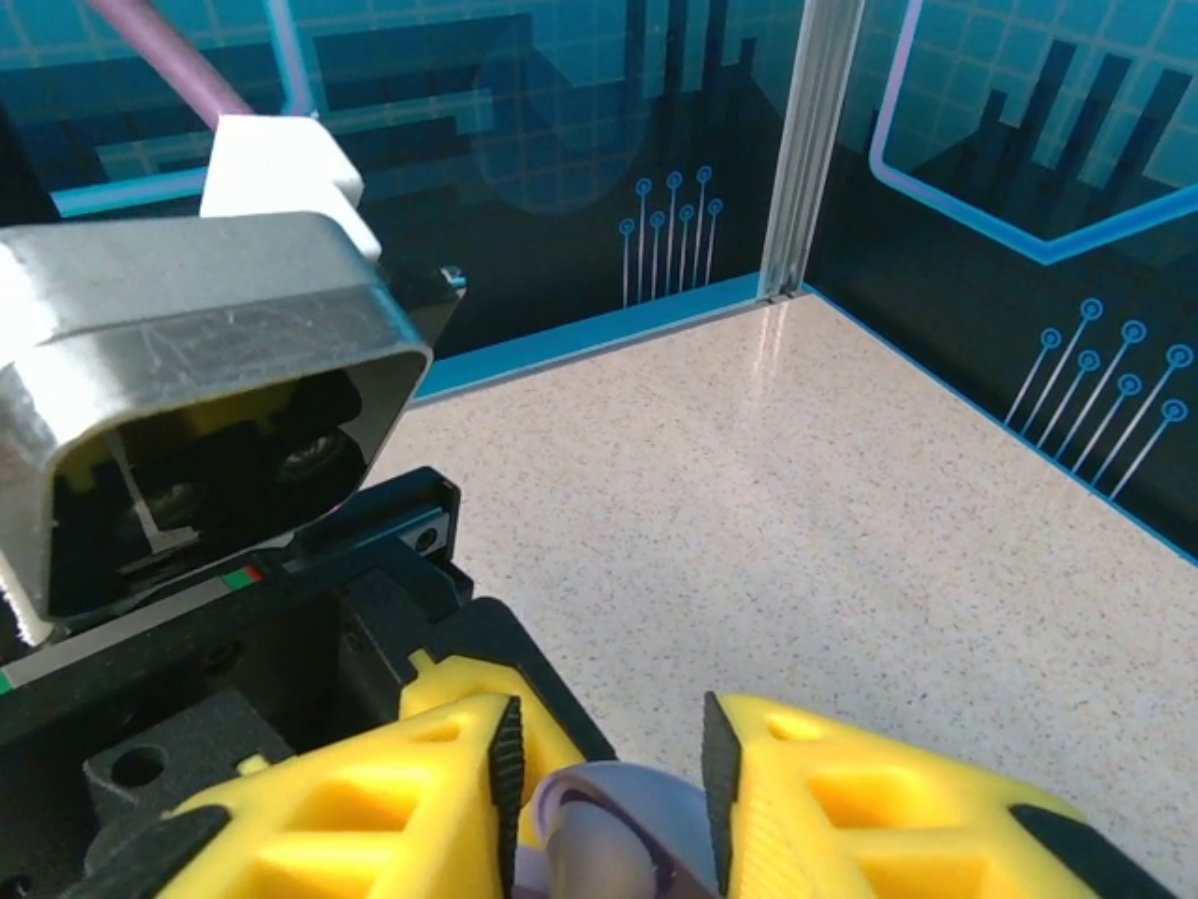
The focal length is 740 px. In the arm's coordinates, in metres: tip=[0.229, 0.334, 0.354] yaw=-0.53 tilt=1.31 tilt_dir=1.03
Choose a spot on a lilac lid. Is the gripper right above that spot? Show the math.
Lilac lid: pixel (628, 825)
Where the gripper would land: (610, 773)
Offset right in the picture ~ 0.003 m
Offset up in the picture ~ -0.007 m
Picture right, in the arm's axes = (cos(yaw), sin(yaw)) = (cos(-0.53), sin(-0.53)) = (0.863, -0.506)
Picture up, in the arm's axes = (-sin(yaw), cos(yaw)) = (0.506, 0.863)
Move = offset right * picture right + offset up * picture up = 0.003 * (0.863, -0.506) + (-0.007) * (0.506, 0.863) = (-0.001, -0.008) m
Goal = tip + move = (0.229, 0.334) + (-0.001, -0.008) = (0.228, 0.326) m
Distance to move = sqrt((-0.001)**2 + (-0.008)**2) = 0.008 m
Lined up (within 0.02 m)? 0.008 < 0.02, so yes
